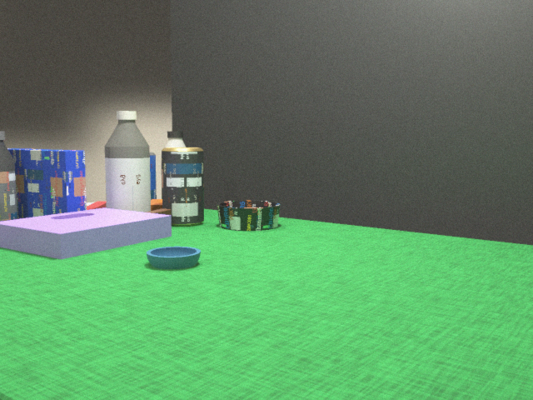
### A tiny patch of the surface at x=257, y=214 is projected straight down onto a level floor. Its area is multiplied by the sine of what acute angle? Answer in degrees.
Roughly 7 deg.

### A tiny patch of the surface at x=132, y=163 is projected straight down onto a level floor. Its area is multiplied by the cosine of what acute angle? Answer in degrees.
Roughly 90 deg.

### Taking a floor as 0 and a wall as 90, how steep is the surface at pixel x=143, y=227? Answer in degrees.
Roughly 90 deg.

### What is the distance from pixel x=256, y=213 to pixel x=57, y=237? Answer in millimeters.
Roughly 298 mm.

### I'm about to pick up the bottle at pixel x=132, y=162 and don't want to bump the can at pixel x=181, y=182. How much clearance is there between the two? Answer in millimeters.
Roughly 19 mm.

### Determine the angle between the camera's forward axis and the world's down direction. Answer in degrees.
Roughly 83 deg.

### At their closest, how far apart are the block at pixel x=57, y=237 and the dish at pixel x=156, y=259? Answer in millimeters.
Roughly 93 mm.

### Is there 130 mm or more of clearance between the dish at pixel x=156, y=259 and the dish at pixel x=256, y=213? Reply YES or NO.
YES.

